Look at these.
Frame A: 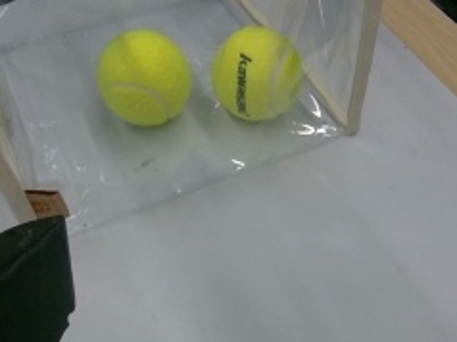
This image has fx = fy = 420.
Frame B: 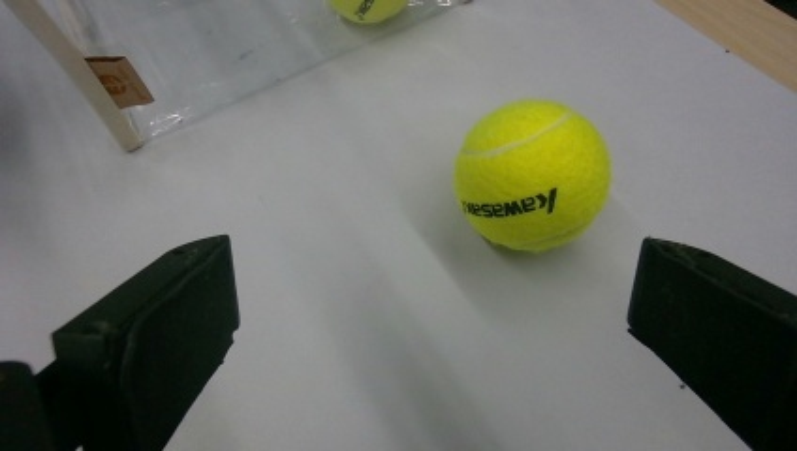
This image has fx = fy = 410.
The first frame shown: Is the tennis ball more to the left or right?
Left.
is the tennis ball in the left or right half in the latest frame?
Right.
